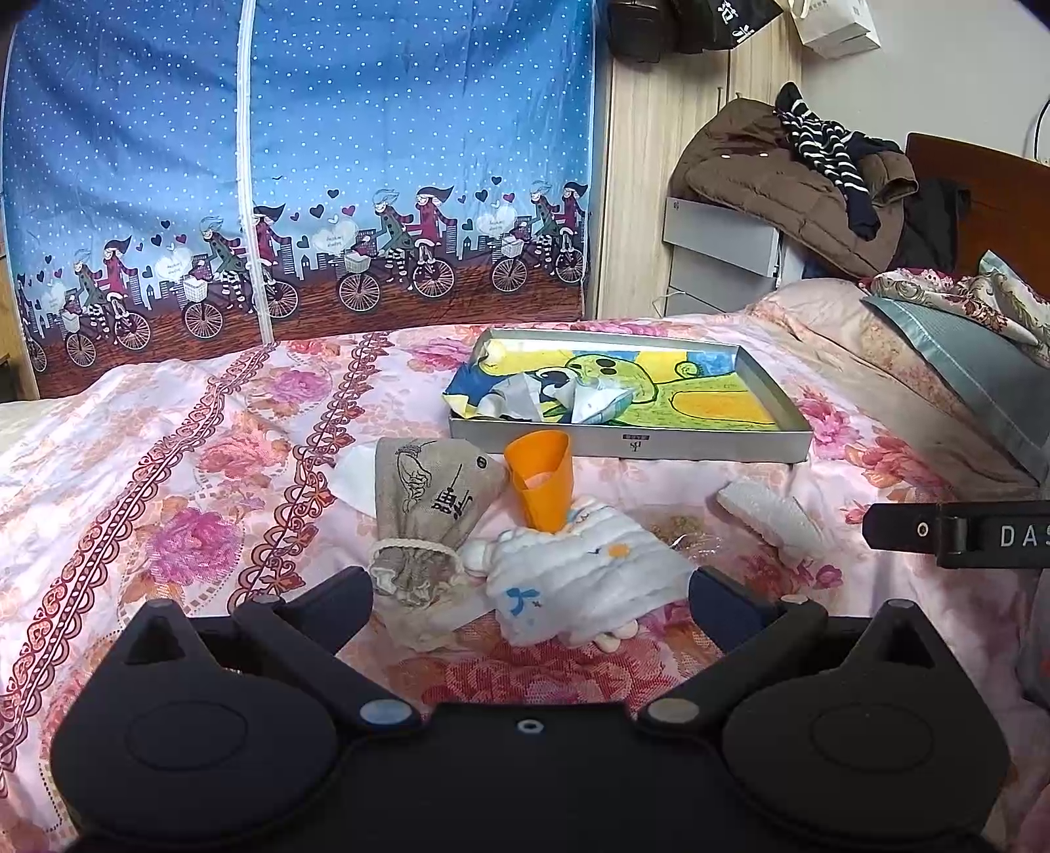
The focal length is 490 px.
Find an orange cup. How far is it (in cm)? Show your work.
Position in the image: (541, 457)
Endpoints: (513, 485), (573, 478)
Size in the image = sqrt((573 - 513)^2 + (485 - 478)^2) = 60 px
True size: about 4.5 cm
Distance from the camera = focal length * true size / size in the image = 490 * 4.5 / 60 = 36.8 cm
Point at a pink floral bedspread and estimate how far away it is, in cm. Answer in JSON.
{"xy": [180, 481], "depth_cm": 37.2}
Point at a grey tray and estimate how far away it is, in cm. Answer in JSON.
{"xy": [625, 442], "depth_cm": 44.3}
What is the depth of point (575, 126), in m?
1.063
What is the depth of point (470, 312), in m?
1.214
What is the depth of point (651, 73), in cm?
100.9
